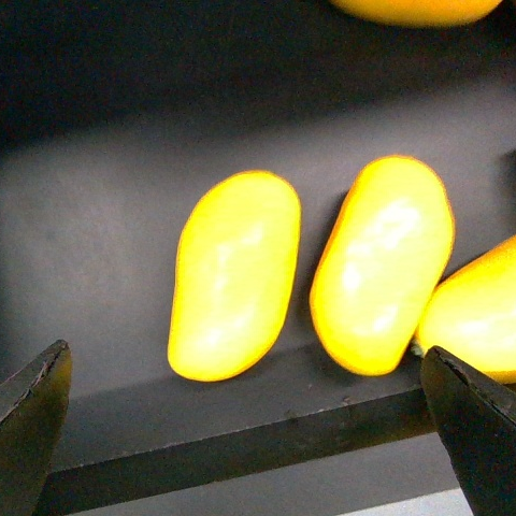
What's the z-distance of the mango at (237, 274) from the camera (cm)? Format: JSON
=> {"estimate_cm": 18.1}
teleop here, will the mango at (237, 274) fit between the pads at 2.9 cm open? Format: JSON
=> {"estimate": false}
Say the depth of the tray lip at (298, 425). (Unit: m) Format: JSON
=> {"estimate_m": 0.197}
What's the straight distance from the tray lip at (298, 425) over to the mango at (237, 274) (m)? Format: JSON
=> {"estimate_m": 0.077}
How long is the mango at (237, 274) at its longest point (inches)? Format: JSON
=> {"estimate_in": 3.7}
